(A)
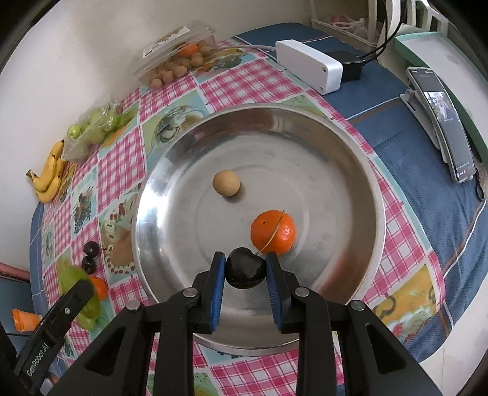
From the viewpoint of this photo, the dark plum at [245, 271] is 10.8 centimetres away.
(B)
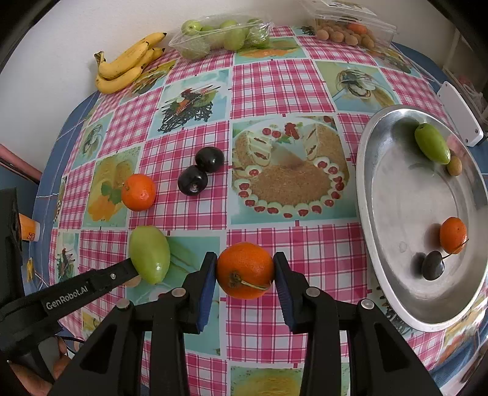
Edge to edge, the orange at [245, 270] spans 3.3 centimetres.
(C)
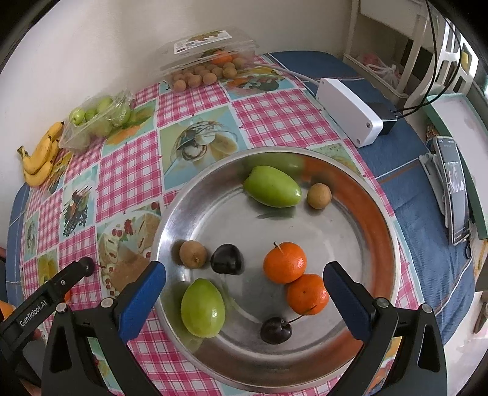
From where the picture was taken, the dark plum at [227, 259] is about 15.5 centimetres away.
